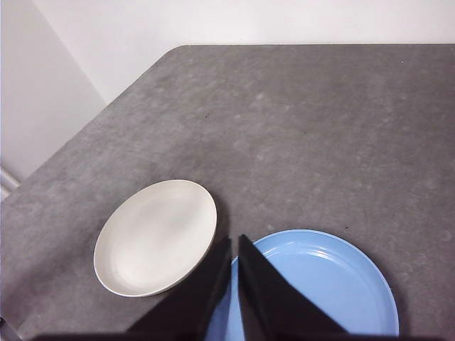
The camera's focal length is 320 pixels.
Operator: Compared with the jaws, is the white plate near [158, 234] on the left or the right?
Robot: Left
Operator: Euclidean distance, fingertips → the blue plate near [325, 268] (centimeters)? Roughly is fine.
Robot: 30cm
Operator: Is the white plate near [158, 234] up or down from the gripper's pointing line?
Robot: Down
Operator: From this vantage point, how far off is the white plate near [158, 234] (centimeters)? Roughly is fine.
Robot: 51cm
